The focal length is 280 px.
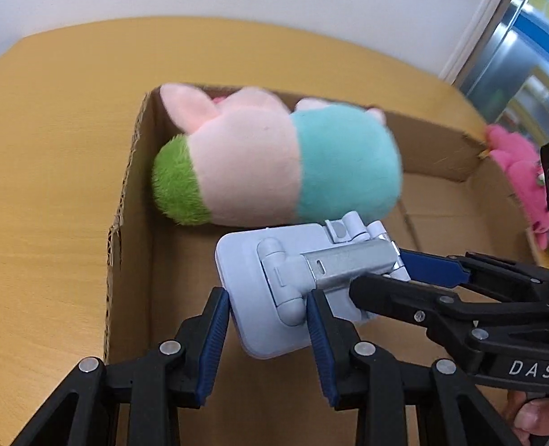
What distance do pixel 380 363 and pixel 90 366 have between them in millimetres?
84

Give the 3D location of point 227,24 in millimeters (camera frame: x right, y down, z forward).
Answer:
(-101, -442, 497)

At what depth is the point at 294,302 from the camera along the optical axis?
111 mm

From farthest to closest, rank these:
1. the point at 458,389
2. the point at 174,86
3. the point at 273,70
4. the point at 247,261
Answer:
1. the point at 273,70
2. the point at 174,86
3. the point at 247,261
4. the point at 458,389

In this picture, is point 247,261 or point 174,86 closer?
point 247,261

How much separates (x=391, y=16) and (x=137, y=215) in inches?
31.64

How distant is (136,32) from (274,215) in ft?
1.673

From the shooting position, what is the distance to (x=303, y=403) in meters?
0.157

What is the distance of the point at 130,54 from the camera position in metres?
0.347

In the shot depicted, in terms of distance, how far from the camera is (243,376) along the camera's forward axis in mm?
159

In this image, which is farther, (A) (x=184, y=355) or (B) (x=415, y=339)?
(B) (x=415, y=339)

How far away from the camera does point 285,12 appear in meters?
0.538

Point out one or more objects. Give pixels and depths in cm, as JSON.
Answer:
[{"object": "cardboard box", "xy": [121, 234], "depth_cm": 11.7}, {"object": "plush toy", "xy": [275, 166], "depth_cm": 16.4}, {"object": "folded phone stand", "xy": [302, 280], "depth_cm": 11.7}]

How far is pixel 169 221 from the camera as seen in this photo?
204 mm

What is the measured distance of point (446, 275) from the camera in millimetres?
144

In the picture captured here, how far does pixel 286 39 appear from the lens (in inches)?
19.83

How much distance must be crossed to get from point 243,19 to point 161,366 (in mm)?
713

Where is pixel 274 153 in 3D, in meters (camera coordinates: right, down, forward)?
(0.000, -0.041, 0.162)
